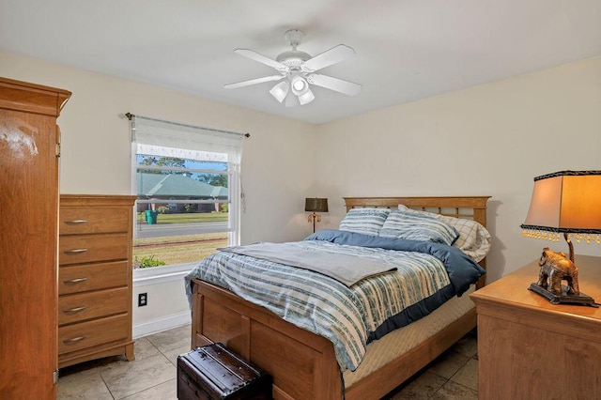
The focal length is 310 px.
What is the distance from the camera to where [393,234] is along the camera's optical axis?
3.03 metres

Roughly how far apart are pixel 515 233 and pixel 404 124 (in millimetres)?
1665

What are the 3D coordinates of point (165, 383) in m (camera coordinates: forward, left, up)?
(2.19, 0.95, -1.29)

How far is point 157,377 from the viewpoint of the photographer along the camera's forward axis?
2266mm

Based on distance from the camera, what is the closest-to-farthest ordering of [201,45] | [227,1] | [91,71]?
[227,1] → [201,45] → [91,71]

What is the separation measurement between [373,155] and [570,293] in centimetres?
304

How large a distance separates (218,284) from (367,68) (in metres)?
2.19

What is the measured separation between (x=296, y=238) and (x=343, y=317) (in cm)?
303

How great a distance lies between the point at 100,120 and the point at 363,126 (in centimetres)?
300

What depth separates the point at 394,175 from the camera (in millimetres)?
3836

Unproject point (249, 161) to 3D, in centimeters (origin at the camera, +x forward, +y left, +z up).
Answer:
(393, 65, 49)

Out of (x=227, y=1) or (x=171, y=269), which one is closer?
(x=227, y=1)

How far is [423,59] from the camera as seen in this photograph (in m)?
2.57

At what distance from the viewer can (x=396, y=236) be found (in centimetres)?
298

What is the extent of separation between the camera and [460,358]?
247 centimetres

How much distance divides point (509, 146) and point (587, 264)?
147 centimetres

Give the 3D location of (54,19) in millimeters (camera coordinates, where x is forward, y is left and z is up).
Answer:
(2004, 1582, 1164)

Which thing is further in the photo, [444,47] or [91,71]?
[91,71]

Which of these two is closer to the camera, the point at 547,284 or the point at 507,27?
the point at 547,284

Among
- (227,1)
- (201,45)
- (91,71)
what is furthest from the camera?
(91,71)

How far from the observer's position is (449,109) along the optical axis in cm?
337

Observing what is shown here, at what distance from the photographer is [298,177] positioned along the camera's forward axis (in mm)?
4523

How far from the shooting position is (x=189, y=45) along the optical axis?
7.70 ft
